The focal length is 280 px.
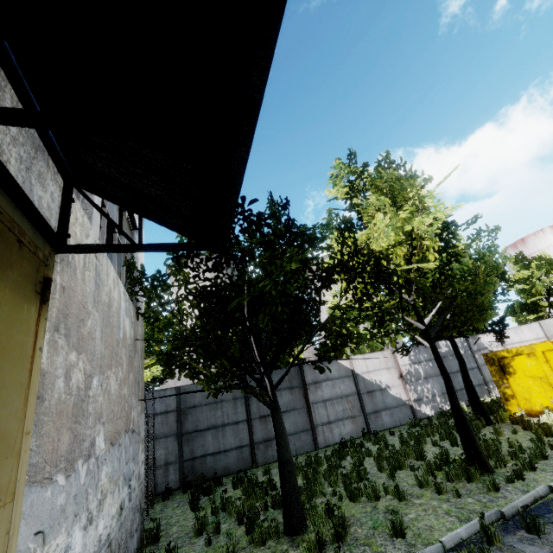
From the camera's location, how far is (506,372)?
457 inches

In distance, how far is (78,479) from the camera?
9.63 ft

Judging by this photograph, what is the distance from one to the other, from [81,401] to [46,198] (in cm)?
223

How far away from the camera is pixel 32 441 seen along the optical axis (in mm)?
2121

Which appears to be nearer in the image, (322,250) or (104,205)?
(104,205)

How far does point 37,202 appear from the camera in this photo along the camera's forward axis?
240 cm

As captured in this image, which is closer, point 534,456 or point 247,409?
point 534,456

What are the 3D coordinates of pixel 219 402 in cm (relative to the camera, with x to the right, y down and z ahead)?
(-249, 553, 1216)

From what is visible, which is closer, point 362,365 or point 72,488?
point 72,488

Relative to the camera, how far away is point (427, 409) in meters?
14.9

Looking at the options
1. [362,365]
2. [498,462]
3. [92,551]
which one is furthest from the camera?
[362,365]

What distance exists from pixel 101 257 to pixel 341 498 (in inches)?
304

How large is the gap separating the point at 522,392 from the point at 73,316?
15.2 metres

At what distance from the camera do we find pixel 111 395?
4.39m

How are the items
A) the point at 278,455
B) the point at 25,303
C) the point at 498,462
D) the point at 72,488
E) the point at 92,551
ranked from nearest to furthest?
the point at 25,303, the point at 72,488, the point at 92,551, the point at 278,455, the point at 498,462

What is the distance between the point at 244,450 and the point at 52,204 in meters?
12.2

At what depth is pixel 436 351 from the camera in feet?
25.9

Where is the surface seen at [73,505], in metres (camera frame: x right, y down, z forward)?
(-2.05, 2.32, 2.79)

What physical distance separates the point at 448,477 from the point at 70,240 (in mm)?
9161

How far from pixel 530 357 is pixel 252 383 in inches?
446

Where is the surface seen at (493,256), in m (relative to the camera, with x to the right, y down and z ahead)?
(6.42, -0.60, 8.17)

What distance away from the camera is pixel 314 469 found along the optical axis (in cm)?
893

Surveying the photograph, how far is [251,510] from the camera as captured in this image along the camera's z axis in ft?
23.8
